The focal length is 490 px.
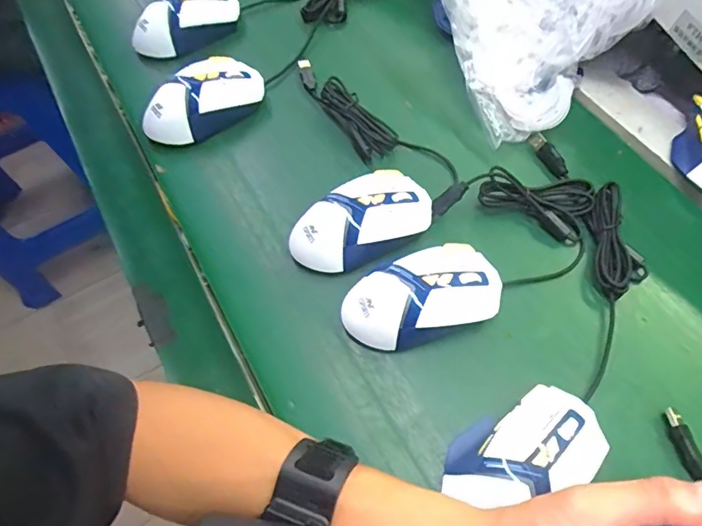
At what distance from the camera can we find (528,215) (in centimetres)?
42.4

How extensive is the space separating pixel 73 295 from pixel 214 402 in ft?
4.306

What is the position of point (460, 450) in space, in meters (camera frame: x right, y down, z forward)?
(0.074, 0.127, 0.327)

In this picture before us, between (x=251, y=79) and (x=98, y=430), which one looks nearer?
(x=98, y=430)

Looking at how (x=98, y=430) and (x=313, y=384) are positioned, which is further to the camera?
(x=313, y=384)

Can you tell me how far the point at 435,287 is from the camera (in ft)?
1.168

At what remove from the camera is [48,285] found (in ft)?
4.818

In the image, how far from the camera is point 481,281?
1.216 feet

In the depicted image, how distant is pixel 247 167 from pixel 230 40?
9.43 inches

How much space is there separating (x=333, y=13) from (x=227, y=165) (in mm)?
265

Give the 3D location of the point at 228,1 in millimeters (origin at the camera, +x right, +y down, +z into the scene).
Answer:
(-152, -328, 628)

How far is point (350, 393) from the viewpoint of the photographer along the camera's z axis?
0.362 metres

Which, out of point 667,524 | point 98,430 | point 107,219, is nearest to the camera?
point 667,524

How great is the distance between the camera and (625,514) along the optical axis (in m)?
0.210

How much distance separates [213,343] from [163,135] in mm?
246

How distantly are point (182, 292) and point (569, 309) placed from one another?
0.318 metres

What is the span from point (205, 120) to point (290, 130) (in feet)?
0.287

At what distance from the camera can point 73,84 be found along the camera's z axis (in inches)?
23.03

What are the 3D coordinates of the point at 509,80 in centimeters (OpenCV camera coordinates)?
(16.1, -18.4, 48.4)

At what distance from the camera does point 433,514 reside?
254mm

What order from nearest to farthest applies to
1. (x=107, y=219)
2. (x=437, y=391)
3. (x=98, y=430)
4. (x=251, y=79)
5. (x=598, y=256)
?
1. (x=98, y=430)
2. (x=437, y=391)
3. (x=598, y=256)
4. (x=107, y=219)
5. (x=251, y=79)

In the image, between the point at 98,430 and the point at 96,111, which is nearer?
the point at 98,430

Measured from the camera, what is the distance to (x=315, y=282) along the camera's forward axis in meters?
0.415
